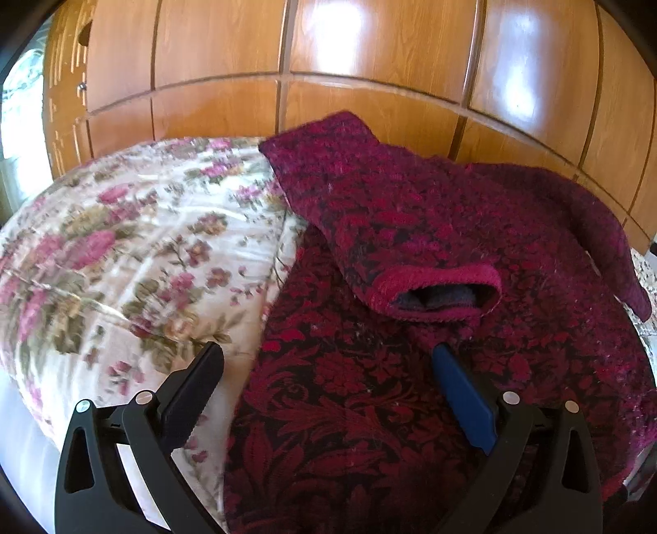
> Depth reading at the dark red patterned sweater at 369,390?
85 mm
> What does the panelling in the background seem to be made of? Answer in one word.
Wood
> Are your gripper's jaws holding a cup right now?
No, no cup
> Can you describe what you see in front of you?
A dark red patterned garment lies partly folded over a pale floral cover, with shiny brown panelling behind it and black gripper parts in the foreground.
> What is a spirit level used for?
Checking whether a surface is level
